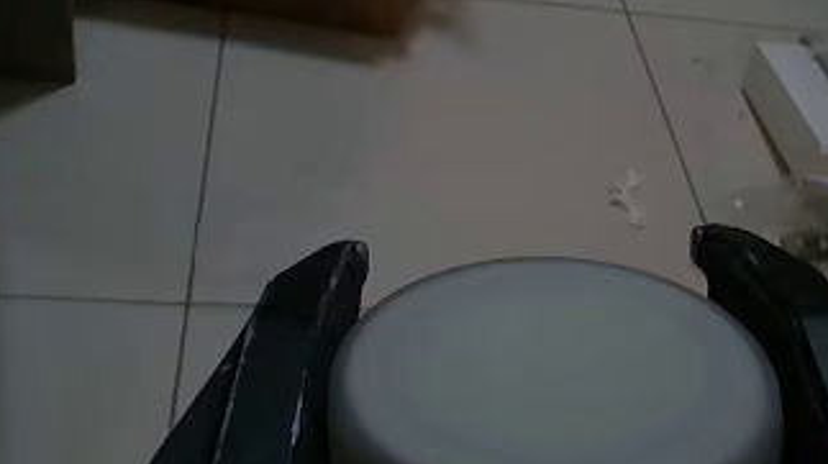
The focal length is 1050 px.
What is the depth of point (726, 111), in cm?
140.0
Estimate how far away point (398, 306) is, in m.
0.088
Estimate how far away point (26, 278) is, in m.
0.988
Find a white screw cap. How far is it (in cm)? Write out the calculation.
Position in the image: (549, 421)
Edge pixels: (334, 457), (778, 457)
Apparent size = 778 - 334 = 444 px
True size ≈ 3.1 cm
Distance from the camera = focal length × true size / apparent size = 1050 × 3.1 / 444 = 7.3 cm
